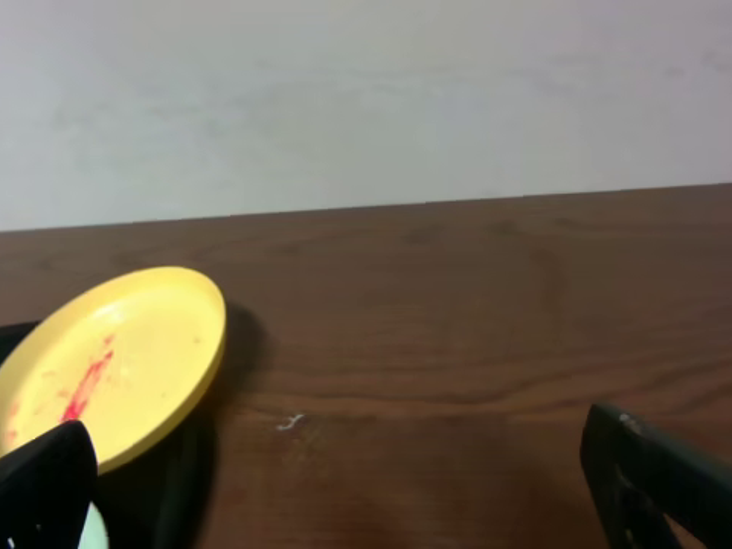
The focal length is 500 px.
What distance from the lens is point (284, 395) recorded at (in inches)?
14.12

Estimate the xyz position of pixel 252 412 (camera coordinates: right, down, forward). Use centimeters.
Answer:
(-8.1, 9.8, 34.5)

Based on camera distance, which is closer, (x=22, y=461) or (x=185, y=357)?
(x=22, y=461)

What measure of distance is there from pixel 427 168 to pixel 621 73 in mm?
224

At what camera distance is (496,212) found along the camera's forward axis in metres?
0.60

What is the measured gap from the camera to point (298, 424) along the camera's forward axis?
0.33 m

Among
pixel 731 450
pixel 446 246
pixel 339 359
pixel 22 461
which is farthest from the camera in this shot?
pixel 446 246

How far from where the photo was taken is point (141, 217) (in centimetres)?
64.5

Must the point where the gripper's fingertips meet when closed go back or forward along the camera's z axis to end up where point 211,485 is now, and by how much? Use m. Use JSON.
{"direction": "forward", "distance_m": 0.200}

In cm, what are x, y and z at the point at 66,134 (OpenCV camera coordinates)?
(-37.7, -17.6, 58.9)

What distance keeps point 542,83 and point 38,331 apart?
21.75 inches

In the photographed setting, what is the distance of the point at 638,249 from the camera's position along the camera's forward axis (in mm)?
509

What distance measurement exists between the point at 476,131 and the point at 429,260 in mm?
173

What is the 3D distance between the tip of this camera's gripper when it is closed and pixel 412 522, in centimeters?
20.4

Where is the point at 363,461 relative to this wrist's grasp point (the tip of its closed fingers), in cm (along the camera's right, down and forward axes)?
(0.7, 8.1, 21.1)

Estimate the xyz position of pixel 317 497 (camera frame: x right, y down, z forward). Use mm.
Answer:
(-28, 129, 284)

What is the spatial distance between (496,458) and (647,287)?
243 mm

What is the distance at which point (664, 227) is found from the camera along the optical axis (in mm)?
543

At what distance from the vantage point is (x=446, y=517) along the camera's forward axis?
10.66 inches

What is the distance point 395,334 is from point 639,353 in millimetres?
179

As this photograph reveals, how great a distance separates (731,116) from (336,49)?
1.429ft

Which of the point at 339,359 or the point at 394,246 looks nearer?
the point at 339,359

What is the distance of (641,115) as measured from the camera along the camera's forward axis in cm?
57.0

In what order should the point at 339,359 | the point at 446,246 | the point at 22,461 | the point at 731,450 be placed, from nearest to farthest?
the point at 22,461
the point at 731,450
the point at 339,359
the point at 446,246

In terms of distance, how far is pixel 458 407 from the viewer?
34.0cm

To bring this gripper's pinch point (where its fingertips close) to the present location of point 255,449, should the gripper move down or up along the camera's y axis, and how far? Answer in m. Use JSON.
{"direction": "down", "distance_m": 0.079}
